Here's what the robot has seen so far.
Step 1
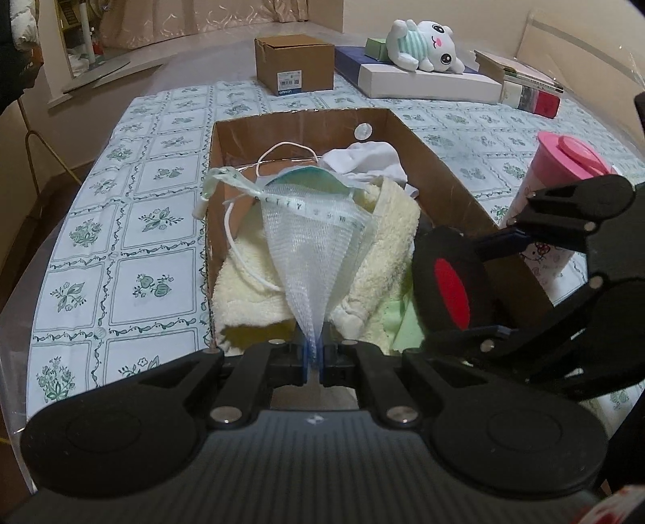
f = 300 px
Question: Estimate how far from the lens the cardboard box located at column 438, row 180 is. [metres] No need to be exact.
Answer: Around 0.27 metres

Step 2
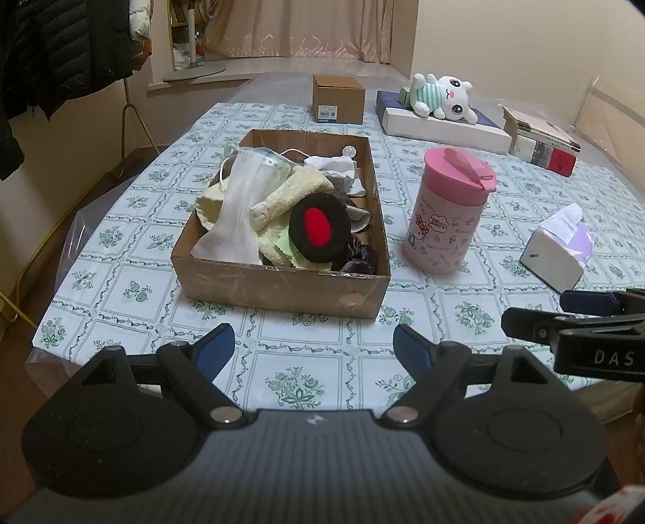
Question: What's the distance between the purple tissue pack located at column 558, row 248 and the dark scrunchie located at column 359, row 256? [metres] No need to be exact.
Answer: Around 0.29 metres

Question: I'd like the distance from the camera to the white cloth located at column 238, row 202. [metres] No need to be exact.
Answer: Around 0.31 metres

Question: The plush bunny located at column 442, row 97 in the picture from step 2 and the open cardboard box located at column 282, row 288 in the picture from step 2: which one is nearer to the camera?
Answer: The open cardboard box

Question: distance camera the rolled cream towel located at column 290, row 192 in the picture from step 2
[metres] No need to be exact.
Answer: Around 0.34 metres

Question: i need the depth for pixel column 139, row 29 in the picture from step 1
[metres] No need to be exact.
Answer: Around 1.30 metres

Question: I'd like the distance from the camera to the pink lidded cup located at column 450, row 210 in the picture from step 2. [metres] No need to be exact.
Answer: Around 0.30 metres

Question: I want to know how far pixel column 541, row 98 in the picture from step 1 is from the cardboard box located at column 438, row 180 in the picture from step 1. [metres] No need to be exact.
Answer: Around 0.68 metres

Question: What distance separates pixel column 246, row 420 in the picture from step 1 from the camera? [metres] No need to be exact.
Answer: Around 0.06 metres

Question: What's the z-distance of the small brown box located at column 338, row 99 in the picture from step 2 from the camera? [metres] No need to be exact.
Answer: Around 0.69 metres

